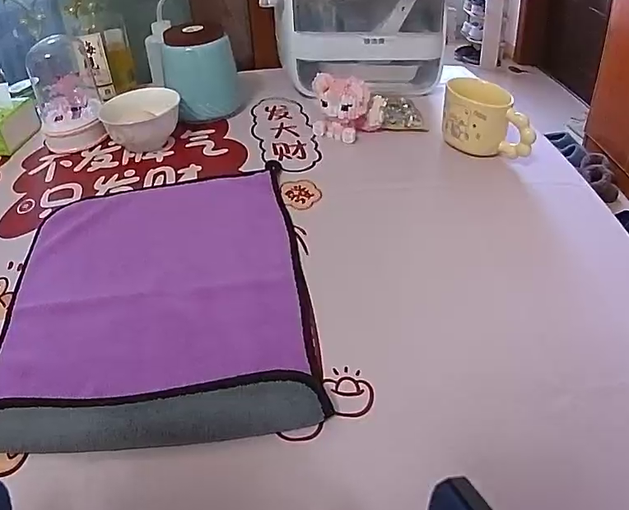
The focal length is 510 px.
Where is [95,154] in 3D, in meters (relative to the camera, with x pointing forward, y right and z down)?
(0.663, -0.304, -0.153)

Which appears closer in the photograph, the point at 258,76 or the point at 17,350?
the point at 17,350

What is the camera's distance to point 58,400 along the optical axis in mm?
345

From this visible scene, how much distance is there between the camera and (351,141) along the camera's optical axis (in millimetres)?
670

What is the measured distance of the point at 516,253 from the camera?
51.8cm

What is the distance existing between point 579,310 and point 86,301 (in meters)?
0.490

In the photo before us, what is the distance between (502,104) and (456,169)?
122 mm

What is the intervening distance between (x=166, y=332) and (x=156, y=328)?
1.1 cm

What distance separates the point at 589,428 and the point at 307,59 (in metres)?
0.606

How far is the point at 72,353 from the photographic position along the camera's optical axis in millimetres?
397

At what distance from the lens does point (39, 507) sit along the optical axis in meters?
0.293

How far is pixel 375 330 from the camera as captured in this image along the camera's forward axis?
0.434 metres

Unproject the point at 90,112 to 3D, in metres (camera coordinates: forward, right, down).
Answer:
(0.668, -0.317, -0.220)

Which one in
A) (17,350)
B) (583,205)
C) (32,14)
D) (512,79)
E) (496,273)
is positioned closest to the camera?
(17,350)

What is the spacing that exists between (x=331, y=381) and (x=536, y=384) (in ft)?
0.595

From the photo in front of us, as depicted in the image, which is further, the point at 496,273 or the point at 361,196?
the point at 361,196

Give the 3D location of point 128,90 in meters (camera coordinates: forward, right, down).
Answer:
(0.791, -0.305, -0.293)

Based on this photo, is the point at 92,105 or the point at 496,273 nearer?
the point at 496,273

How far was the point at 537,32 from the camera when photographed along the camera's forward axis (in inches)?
118.92

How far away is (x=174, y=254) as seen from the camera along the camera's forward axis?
19.46 inches

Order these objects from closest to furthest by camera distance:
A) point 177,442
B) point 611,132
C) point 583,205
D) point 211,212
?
point 177,442, point 211,212, point 583,205, point 611,132

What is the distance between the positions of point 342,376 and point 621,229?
1.435 feet

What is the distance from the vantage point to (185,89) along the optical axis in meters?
0.678
